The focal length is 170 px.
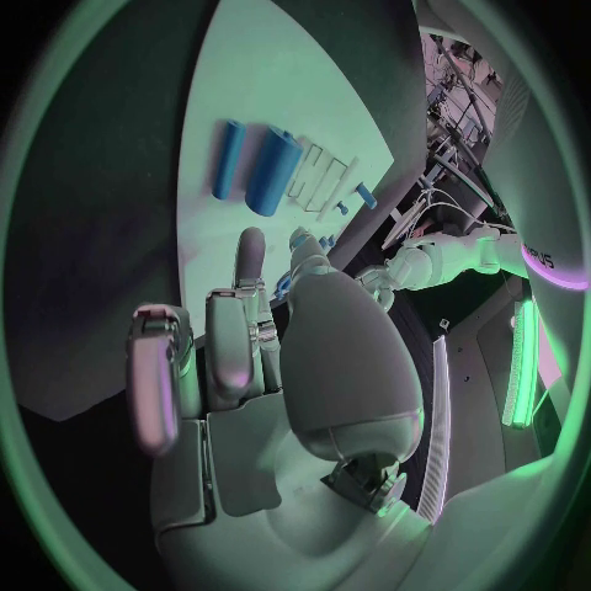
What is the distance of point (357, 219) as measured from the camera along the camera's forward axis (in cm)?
41.9

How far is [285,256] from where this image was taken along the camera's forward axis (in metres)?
0.310

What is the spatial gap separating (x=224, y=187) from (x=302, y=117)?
0.089 m

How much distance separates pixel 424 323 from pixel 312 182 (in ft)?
9.567

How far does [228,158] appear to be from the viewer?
9.8 cm

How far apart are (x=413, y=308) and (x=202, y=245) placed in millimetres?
2762

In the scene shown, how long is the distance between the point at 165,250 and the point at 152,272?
0.091 ft

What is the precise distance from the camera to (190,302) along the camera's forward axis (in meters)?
0.211

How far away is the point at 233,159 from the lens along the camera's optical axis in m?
0.100

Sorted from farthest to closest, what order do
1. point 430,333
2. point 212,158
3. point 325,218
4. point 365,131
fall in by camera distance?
point 430,333
point 325,218
point 365,131
point 212,158

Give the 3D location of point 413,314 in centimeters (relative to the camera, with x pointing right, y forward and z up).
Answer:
(177.5, 202.3, -22.9)

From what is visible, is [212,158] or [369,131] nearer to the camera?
[212,158]

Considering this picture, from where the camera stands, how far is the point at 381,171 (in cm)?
28.7

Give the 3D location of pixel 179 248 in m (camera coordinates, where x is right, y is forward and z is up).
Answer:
(-0.111, 0.140, 0.037)

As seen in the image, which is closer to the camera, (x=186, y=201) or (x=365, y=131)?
(x=186, y=201)

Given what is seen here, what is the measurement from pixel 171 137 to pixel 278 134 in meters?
0.078

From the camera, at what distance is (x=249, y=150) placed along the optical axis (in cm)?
11.8

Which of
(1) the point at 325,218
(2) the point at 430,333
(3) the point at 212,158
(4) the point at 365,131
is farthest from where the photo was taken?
(2) the point at 430,333

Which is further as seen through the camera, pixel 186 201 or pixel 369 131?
pixel 369 131

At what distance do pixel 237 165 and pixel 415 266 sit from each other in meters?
0.417

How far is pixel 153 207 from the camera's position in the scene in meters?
0.098

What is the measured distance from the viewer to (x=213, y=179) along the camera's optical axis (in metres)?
0.116

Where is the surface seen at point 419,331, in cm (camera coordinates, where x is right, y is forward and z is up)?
(180.6, 190.4, -41.7)
